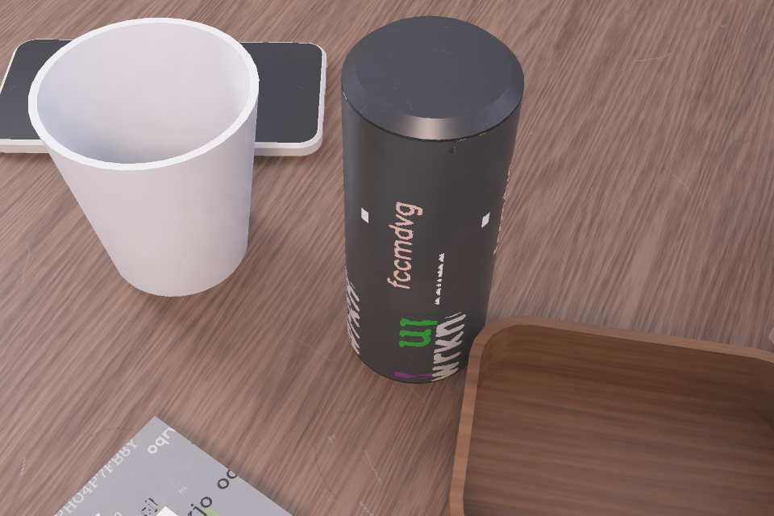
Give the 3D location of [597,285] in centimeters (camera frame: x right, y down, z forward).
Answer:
(8.6, 1.1, 39.9)

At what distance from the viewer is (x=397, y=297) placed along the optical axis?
0.323 meters

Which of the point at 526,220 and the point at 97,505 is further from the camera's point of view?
the point at 526,220

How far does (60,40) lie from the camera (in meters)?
0.478

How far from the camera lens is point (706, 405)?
0.360 m

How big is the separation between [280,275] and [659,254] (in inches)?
6.26

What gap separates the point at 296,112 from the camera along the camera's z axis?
0.448 metres

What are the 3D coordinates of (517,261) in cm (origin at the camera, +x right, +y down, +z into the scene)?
(5.4, 0.2, 40.6)

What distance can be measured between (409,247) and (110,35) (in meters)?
0.150

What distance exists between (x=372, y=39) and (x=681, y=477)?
0.186 m

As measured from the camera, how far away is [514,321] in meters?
0.346

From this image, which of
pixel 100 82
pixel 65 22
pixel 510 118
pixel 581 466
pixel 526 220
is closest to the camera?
pixel 510 118

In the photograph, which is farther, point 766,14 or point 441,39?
point 766,14

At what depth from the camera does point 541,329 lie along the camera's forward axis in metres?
0.346

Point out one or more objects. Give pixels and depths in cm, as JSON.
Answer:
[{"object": "cup", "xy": [152, 118], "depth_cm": 39.4}]

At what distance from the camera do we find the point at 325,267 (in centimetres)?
40.2

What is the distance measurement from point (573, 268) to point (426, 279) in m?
0.112

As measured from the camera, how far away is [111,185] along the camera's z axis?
32.6 centimetres
